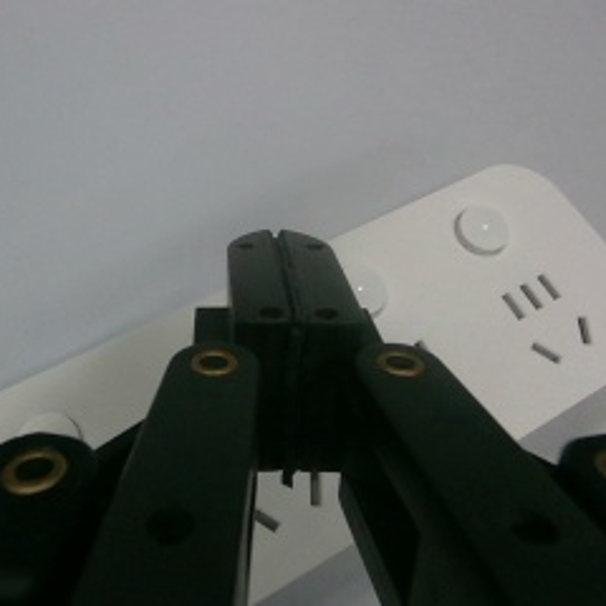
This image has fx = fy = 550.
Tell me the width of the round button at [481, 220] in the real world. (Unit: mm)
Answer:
14 millimetres
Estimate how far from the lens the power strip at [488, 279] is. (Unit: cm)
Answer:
14.6 centimetres
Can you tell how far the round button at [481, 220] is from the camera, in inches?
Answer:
5.9 inches
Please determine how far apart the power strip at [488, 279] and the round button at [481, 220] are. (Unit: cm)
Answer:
1.7 centimetres
